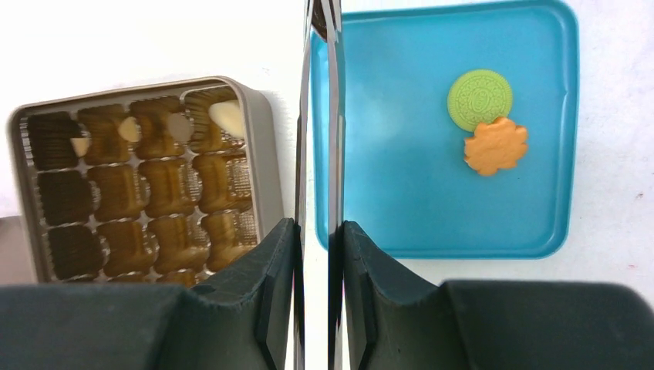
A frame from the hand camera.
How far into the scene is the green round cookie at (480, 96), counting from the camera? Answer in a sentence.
Seen from the camera, the green round cookie at (480, 96) lies at a depth of 23.6 cm.
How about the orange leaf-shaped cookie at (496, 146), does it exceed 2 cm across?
Yes
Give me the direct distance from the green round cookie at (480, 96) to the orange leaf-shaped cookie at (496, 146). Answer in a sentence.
The estimated distance from the orange leaf-shaped cookie at (496, 146) to the green round cookie at (480, 96) is 3.8 cm.
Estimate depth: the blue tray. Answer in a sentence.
The blue tray sits 25.9 cm from the camera.
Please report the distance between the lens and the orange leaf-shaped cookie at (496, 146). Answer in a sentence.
In camera coordinates, the orange leaf-shaped cookie at (496, 146) has a depth of 23.1 cm.
